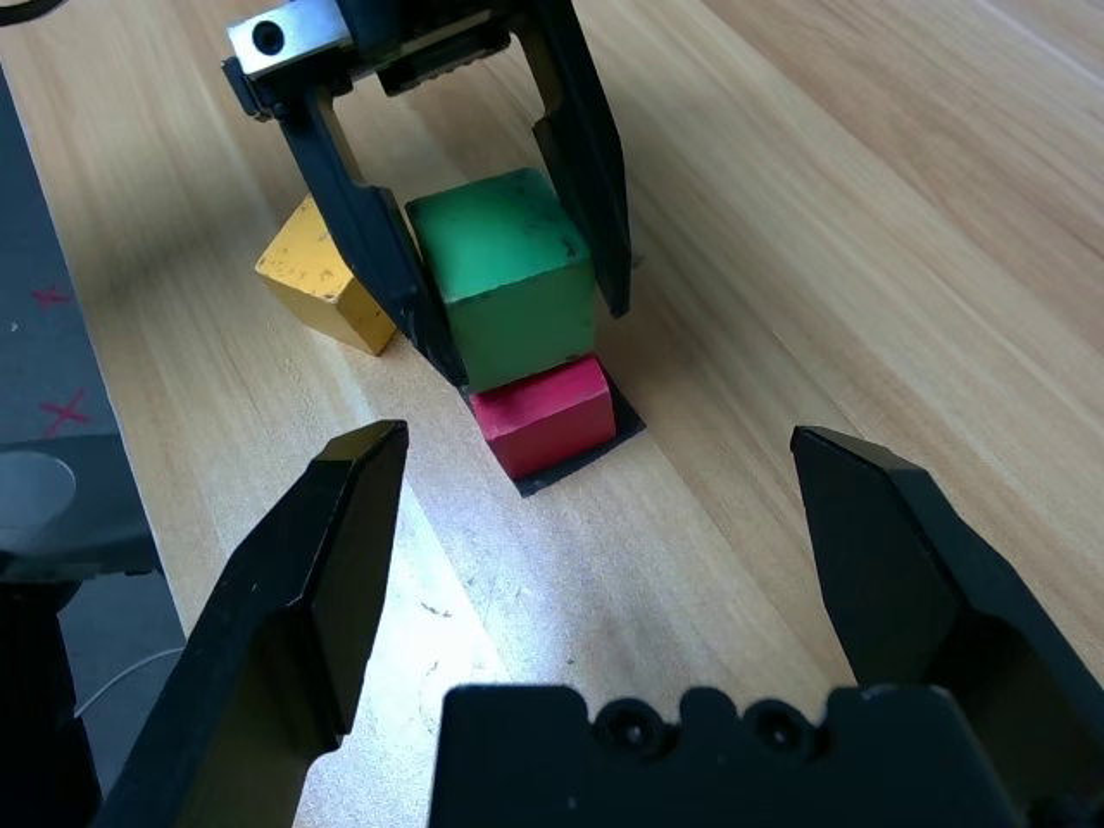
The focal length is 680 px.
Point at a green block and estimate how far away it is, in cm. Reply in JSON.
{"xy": [501, 269], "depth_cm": 17.6}
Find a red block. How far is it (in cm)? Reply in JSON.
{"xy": [547, 411], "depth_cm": 20.3}
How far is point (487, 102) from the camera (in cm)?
31.0
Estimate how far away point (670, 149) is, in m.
0.285
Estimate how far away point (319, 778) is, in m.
0.208
